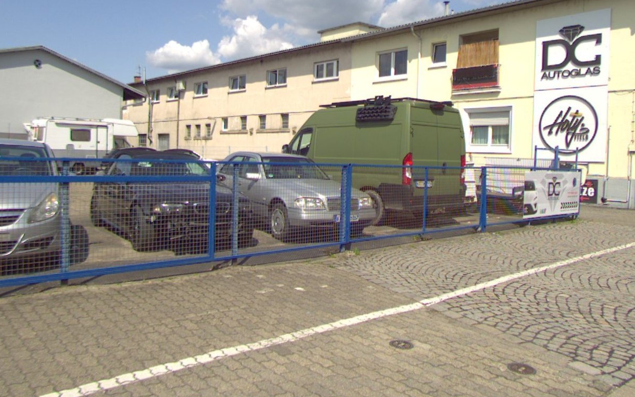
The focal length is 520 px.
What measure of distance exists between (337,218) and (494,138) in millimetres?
15189

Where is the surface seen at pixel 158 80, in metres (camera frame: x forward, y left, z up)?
(41.96, 13.11, 9.36)

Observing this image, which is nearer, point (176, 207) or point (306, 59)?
point (176, 207)

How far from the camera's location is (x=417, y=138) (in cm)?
1033

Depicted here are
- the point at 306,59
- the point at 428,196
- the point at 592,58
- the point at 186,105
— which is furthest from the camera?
the point at 186,105

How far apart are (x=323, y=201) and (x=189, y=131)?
32293 millimetres

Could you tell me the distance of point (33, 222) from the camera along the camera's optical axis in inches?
217

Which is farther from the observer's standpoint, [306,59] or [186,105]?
[186,105]

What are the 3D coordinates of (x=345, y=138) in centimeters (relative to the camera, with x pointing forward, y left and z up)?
(1144, -60, 126)

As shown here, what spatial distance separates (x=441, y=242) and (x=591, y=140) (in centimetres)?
1230

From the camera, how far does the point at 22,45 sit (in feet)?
95.9

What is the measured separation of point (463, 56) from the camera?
21.6 metres

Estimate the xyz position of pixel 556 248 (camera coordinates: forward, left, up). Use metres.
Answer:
(8.73, -3.85, -0.77)

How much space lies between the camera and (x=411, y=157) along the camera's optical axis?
10262 mm

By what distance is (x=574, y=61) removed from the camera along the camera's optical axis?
18.7 m

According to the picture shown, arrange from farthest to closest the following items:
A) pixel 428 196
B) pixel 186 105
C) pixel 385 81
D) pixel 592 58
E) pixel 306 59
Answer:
pixel 186 105 → pixel 306 59 → pixel 385 81 → pixel 592 58 → pixel 428 196

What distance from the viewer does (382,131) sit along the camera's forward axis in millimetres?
10660

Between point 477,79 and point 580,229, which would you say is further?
point 477,79

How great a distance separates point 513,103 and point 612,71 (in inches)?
137

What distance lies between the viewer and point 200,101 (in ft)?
122

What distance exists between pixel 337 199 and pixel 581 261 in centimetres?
364

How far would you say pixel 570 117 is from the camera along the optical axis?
1890cm

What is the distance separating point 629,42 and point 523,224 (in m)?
9.73
